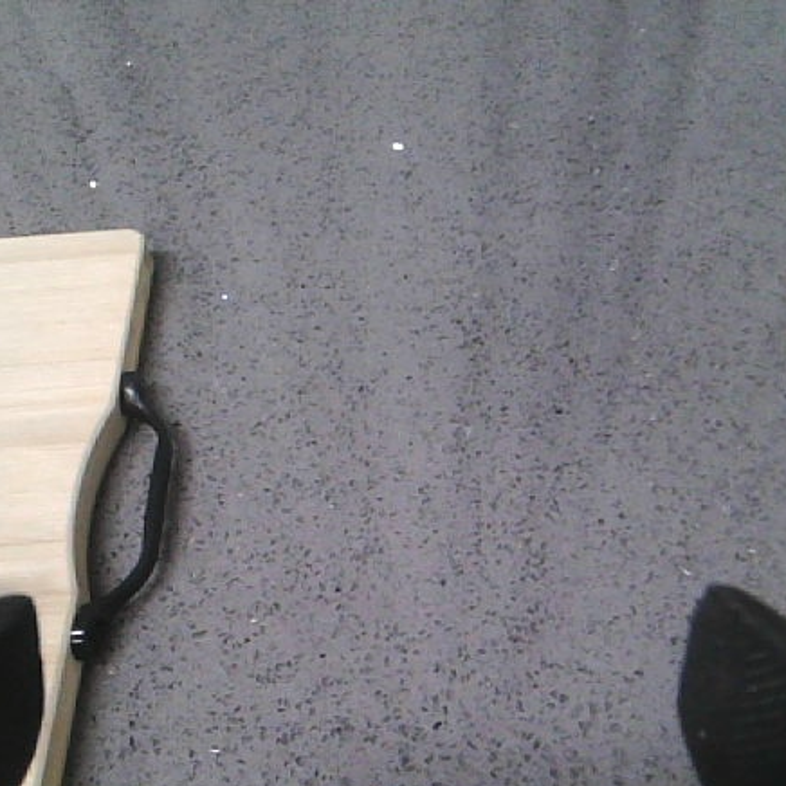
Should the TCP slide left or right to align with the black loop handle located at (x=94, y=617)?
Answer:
left
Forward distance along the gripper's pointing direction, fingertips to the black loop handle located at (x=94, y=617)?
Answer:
~14.2 centimeters
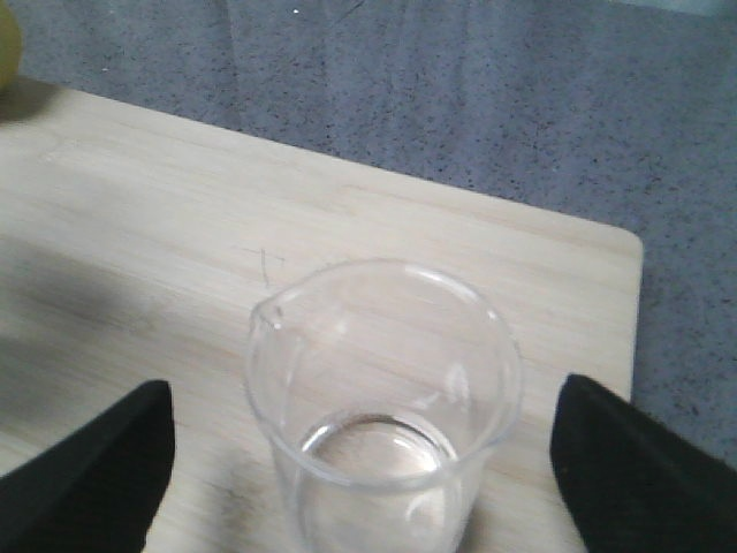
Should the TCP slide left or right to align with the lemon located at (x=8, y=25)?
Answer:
left
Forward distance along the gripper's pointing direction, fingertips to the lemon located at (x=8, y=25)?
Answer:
~17.9 centimeters
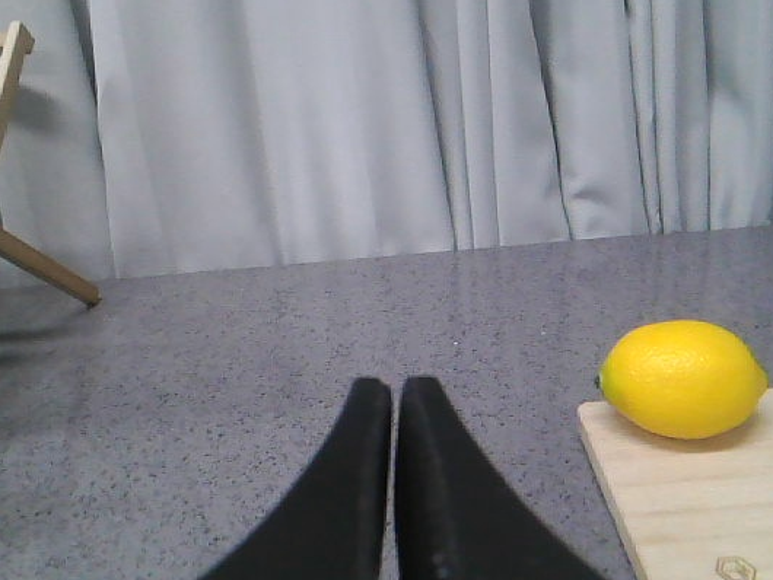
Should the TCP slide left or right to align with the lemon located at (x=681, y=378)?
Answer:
right
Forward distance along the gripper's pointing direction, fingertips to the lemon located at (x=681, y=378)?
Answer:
~23.5 centimeters
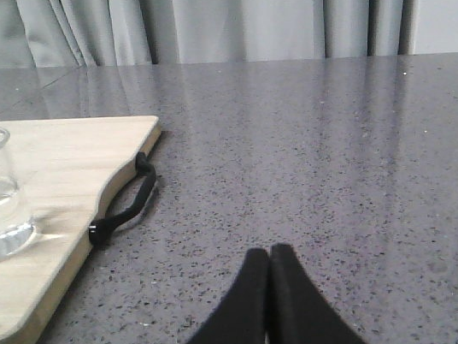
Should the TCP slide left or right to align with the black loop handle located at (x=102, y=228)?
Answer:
left
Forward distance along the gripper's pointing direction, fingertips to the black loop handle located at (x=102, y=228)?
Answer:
~13.1 centimeters
